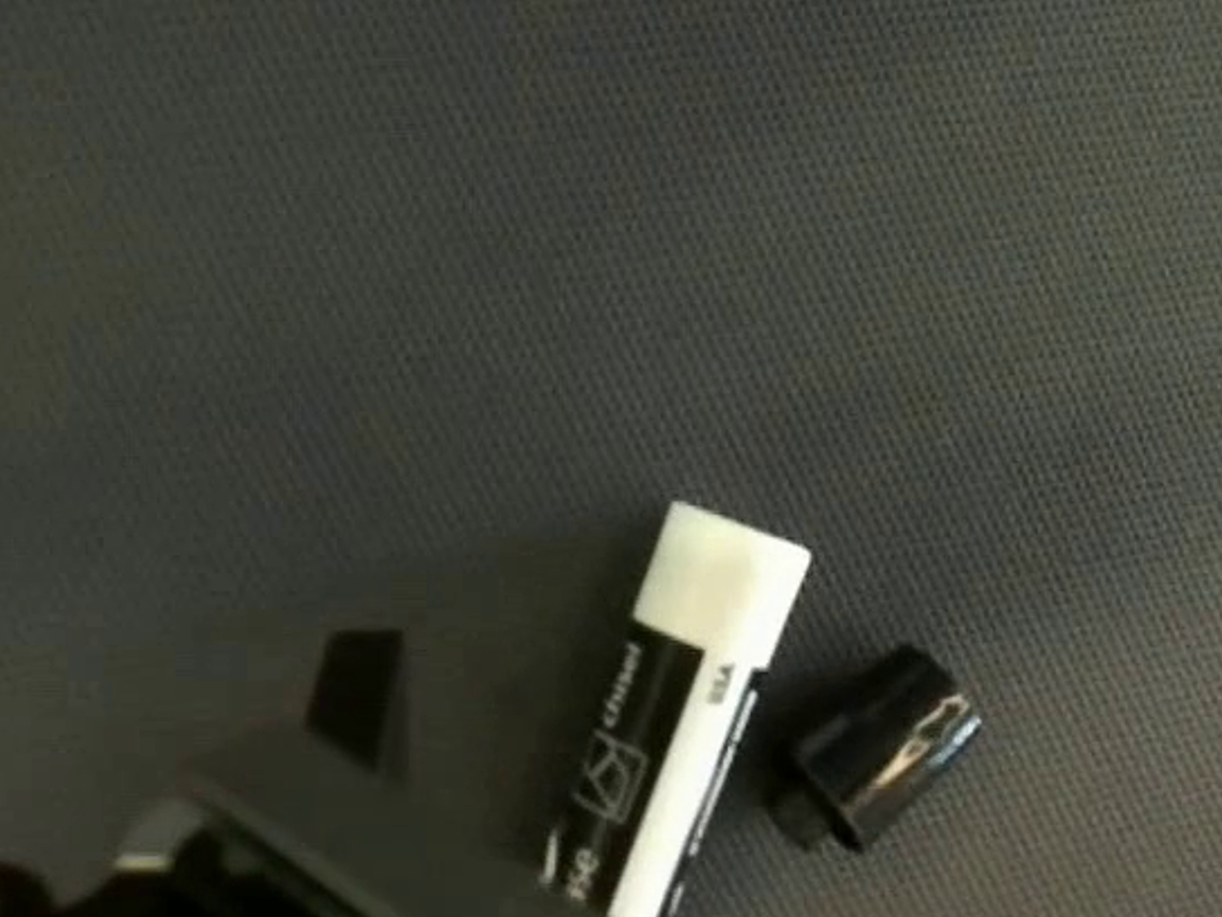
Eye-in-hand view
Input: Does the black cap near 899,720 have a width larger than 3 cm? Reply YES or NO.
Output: NO
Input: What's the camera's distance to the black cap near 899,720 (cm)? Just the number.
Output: 22.4
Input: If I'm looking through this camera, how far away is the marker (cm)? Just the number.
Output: 21.4
